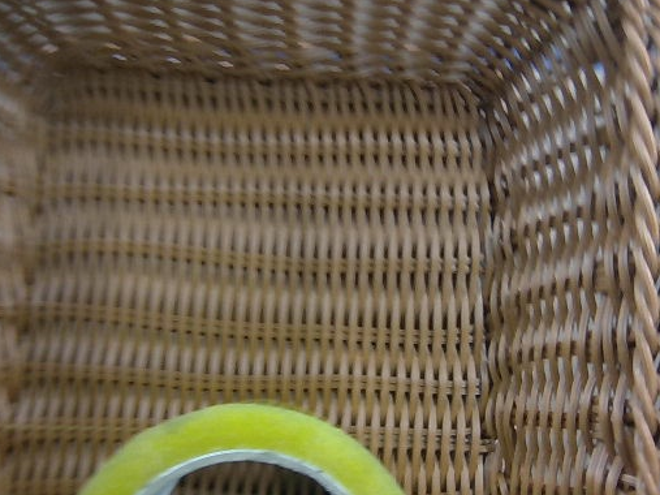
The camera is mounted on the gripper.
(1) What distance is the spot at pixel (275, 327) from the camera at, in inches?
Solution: 8.8
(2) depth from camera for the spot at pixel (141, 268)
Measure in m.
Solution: 0.226
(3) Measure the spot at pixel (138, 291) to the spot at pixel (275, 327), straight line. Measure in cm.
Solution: 5.2
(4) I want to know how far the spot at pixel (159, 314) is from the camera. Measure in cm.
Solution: 22.2
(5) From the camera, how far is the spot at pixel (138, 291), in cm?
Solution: 22.4
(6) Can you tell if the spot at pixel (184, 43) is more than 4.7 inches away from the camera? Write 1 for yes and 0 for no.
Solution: 1
